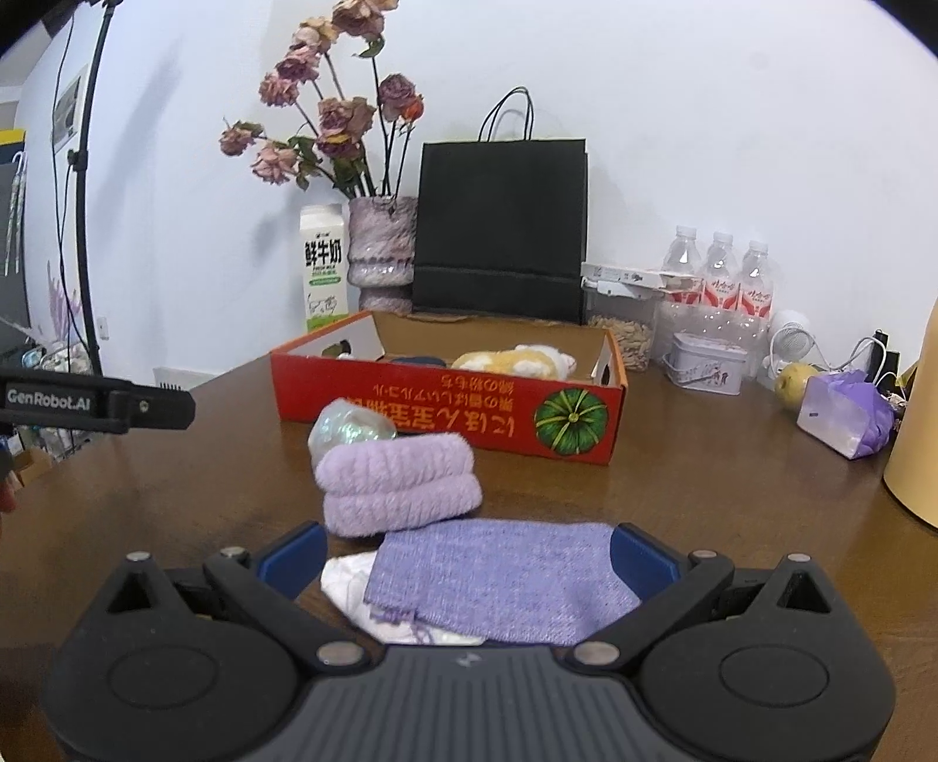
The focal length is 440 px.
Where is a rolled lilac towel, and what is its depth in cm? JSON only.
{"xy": [399, 490], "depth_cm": 25.4}
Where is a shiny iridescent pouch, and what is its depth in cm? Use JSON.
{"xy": [349, 428], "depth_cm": 28.8}
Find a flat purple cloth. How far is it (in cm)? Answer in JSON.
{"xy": [505, 578], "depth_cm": 22.2}
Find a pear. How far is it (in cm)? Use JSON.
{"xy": [795, 378], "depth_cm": 45.3}
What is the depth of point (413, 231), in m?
0.63
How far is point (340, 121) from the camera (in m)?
0.47
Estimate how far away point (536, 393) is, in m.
0.34
